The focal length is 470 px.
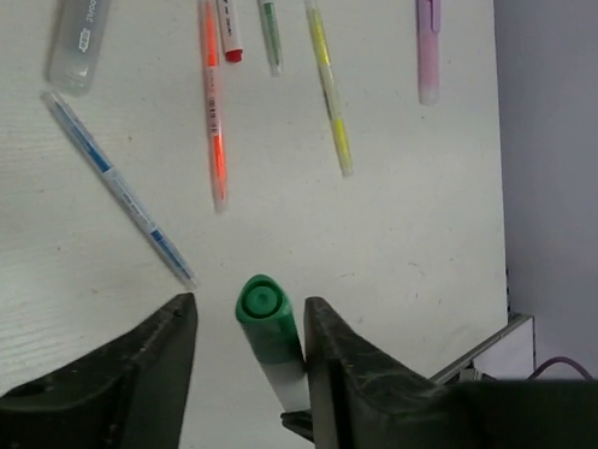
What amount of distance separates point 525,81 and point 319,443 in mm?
708

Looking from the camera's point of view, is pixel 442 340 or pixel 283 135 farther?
pixel 442 340

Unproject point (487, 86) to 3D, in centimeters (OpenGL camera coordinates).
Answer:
(24.5, 17.9, -64.2)

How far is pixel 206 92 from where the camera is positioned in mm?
340

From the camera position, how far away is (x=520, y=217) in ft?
2.392

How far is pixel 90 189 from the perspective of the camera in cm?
28.2

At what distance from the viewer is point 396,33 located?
1.636 feet

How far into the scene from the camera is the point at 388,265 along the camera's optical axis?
0.496 meters

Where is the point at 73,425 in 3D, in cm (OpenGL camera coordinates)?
(-2.9, -2.6, -5.7)

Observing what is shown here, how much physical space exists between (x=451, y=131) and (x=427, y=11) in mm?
137

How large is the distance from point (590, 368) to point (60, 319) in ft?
2.395

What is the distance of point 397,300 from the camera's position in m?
0.509

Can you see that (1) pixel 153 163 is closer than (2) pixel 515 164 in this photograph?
Yes

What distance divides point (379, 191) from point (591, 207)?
364 mm

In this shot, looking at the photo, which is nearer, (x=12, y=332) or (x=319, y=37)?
(x=12, y=332)

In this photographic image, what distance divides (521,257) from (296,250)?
478 millimetres

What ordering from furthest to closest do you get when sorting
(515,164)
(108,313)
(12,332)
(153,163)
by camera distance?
(515,164) > (153,163) > (108,313) > (12,332)

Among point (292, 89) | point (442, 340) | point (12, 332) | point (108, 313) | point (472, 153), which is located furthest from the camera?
point (472, 153)

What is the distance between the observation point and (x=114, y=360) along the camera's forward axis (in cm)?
8.7

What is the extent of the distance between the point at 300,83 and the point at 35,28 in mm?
208

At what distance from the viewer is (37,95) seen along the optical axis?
26.1cm

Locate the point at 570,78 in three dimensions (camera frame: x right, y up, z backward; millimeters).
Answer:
(357, 191, -655)

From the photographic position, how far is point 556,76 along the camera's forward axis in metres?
0.665
